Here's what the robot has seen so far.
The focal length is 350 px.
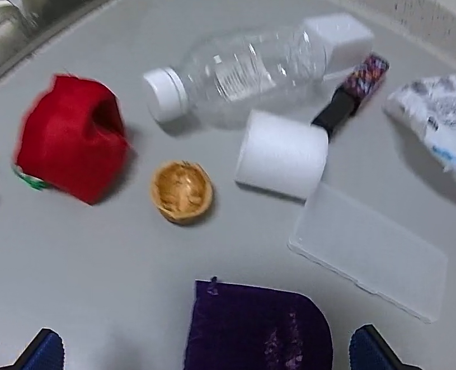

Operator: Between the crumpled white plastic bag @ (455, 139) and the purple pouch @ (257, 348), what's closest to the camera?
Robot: It's the purple pouch.
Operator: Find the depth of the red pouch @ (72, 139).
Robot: 16.0 cm from the camera.
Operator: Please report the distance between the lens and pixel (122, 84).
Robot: The depth is 25.3 cm.
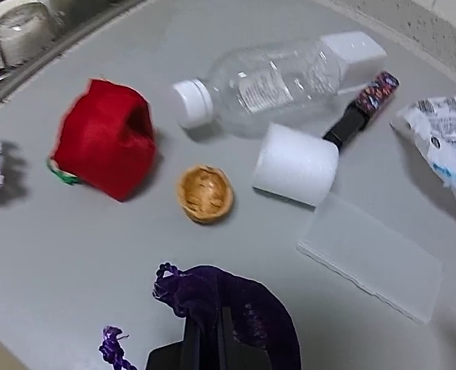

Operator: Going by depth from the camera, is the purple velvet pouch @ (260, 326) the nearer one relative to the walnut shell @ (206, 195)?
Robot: yes
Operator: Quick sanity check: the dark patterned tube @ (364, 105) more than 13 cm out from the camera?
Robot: yes
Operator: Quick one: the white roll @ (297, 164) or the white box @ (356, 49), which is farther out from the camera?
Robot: The white box lies farther out.
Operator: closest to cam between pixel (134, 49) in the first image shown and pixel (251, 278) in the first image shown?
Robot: Pixel (251, 278) in the first image shown is in front.
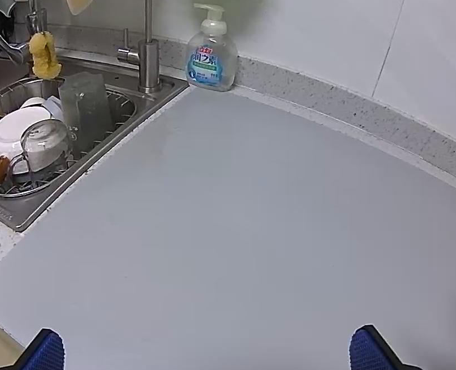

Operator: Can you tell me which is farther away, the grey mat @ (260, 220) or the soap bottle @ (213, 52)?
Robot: The soap bottle sits farther back.
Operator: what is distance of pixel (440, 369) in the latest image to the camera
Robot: The camera is 26.6 cm from pixel (440, 369) in the latest image.
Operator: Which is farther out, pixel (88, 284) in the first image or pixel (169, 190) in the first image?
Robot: I think pixel (169, 190) in the first image.
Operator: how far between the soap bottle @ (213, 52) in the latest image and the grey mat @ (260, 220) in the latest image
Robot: approx 31.8 cm
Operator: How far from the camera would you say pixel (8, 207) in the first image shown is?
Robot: Approximately 18.4 cm.
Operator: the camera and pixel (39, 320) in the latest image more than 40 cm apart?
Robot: no
